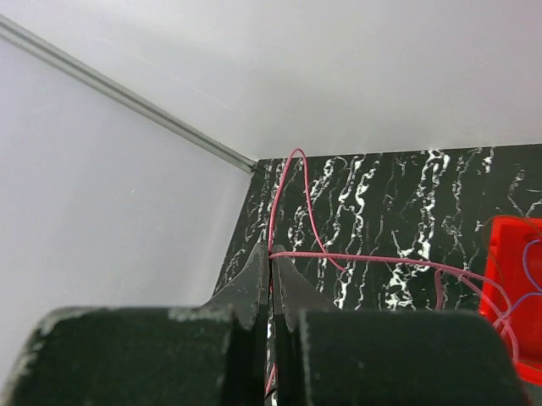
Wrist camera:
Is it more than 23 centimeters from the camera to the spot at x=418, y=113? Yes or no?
yes
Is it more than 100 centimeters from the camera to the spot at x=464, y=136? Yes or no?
no
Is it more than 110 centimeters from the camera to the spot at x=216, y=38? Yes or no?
no
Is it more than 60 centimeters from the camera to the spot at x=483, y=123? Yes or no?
no
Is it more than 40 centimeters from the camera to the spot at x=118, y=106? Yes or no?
yes
